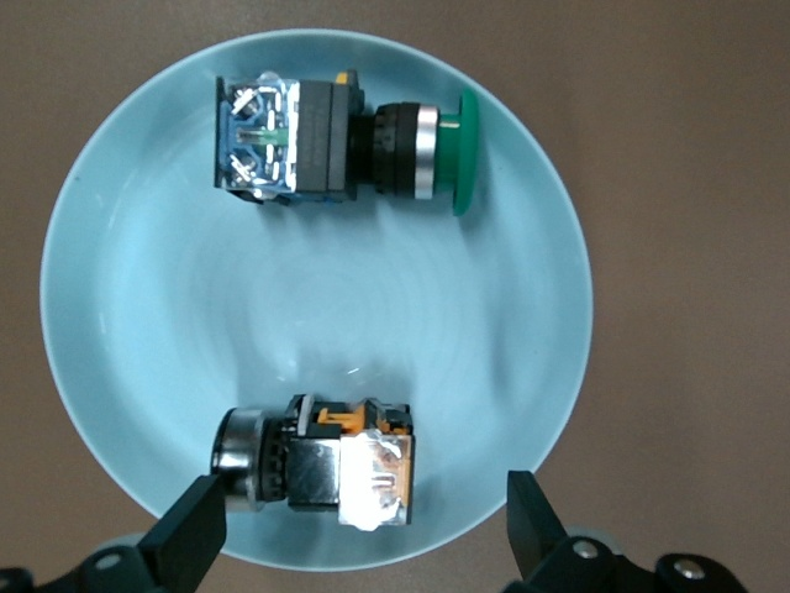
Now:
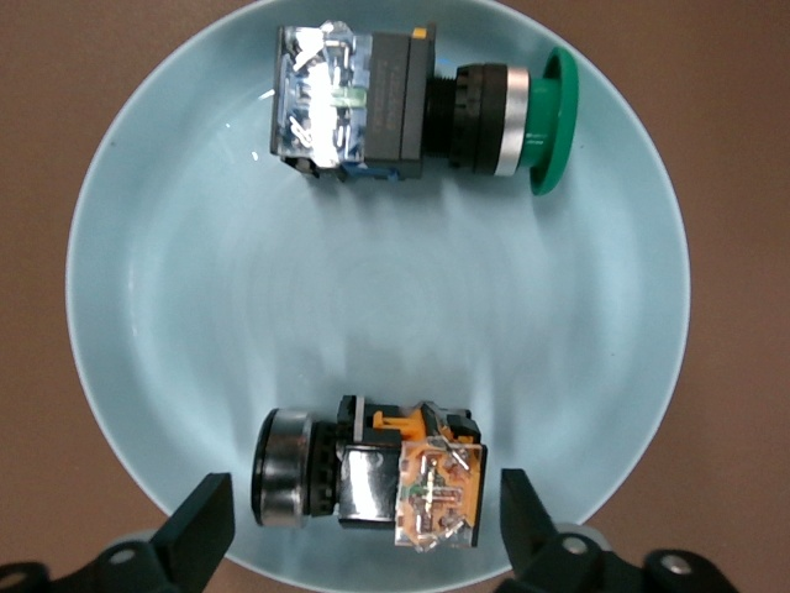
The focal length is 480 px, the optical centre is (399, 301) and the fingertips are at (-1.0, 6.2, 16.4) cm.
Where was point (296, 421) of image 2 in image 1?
[250, 419]
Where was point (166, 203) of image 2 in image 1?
[129, 227]
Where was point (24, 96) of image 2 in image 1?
out of view
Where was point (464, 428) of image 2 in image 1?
[399, 421]
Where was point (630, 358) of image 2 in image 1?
[547, 355]
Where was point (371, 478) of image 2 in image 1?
[315, 467]
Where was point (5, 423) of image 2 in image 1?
out of view
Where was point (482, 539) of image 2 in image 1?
[416, 517]
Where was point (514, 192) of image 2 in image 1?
[440, 210]
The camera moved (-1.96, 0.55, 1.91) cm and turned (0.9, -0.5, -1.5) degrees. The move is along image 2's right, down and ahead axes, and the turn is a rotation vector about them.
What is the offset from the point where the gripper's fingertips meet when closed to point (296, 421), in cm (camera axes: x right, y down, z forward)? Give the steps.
In image 1: (250, 419)
Lens distortion: small
With the camera's turn undone = (250, 419) rotated by (-0.9, 0.5, 1.5) degrees = (251, 423)
Parallax in x = 251 - 296 = -45 px
Pixels from centre = 251 - 399 = -148 px
Depth = (focal length · move right - pixels from centre · move ahead) / parallax = (480 · (-1.96) - (-148) · 1.91) / (-45) = (-940.8 - (-282.68)) / (-45) = -658.12 / (-45) = 14.6 cm
Right of the camera = (x - centre x) · depth / focal length = (296 - 399) · 14.6 / 480 = -3.1 cm
Down from the camera = (y - centre y) · depth / focal length = (421 - 301) · 14.6 / 480 = 3.6 cm
From the fingertips = (right, down, depth) - fingertips = (-3.1, 3.6, 14.6) - (-1.0, 6.2, 16.4) = (-2.1, -2.6, -1.8) cm
Between the fingers? no
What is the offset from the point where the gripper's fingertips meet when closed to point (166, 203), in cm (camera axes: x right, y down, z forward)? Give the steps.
In image 1: (129, 227)
Lens distortion: small
With the camera's turn undone = (129, 227) rotated by (-0.9, 0.5, 1.5) degrees = (137, 228)
Parallax in x = 137 - 166 = -29 px
Pixels from centre = 137 - 399 = -262 px
Depth = (focal length · move right - pixels from centre · move ahead) / parallax = (480 · (-1.96) - (-262) · 1.91) / (-29) = (-940.8 - (-500.42)) / (-29) = -440.38 / (-29) = 15.2 cm
Right of the camera = (x - centre x) · depth / focal length = (166 - 399) · 15.2 / 480 = -7.4 cm
Down from the camera = (y - centre y) · depth / focal length = (203 - 301) · 15.2 / 480 = -3.1 cm
From the fingertips = (right, down, depth) - fingertips = (-7.4, -3.1, 15.2) - (-1.0, 6.2, 16.4) = (-6.4, -9.3, -1.2) cm
Between the fingers? no
